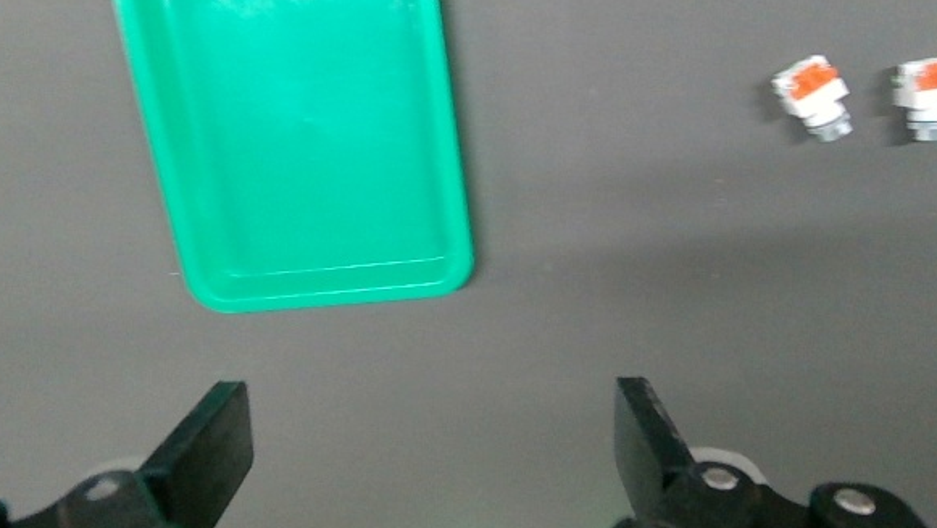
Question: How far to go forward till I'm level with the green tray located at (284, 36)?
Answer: Roughly 38.3 centimeters.

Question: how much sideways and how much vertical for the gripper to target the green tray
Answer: 15.2 centimeters to the left and 15.6 centimeters up.

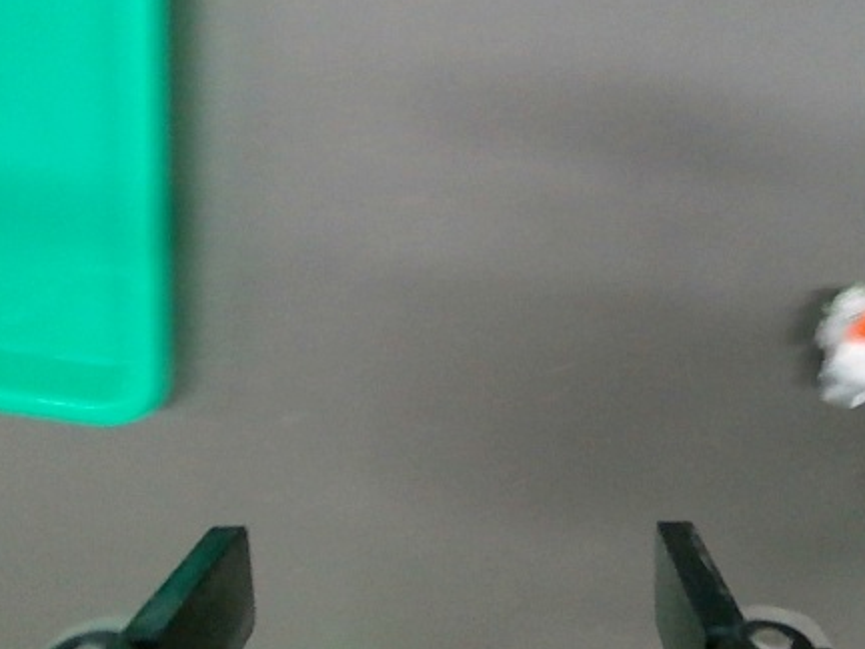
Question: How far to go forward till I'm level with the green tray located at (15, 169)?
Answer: Roughly 24.9 centimeters.

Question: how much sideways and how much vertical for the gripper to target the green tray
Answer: 24.7 centimeters to the left and 10.4 centimeters up.

